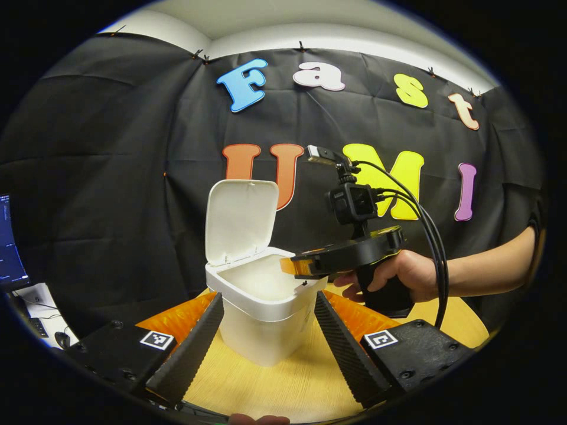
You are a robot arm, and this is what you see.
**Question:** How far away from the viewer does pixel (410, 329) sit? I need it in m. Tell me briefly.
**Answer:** Along the camera's viewing axis, pixel (410, 329) is 0.060 m out.

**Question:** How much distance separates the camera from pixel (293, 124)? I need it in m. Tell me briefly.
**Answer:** In this image, the depth of pixel (293, 124) is roughly 0.651 m.

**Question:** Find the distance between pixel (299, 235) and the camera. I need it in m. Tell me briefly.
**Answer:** The range from the camera to pixel (299, 235) is 0.669 m.

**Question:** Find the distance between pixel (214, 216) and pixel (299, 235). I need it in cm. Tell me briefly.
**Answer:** A string stretched from pixel (214, 216) to pixel (299, 235) would measure 41.1 cm.

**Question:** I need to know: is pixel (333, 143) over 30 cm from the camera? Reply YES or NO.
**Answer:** YES

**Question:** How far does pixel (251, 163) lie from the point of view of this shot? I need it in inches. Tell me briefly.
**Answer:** The range from the camera to pixel (251, 163) is 26.4 in.

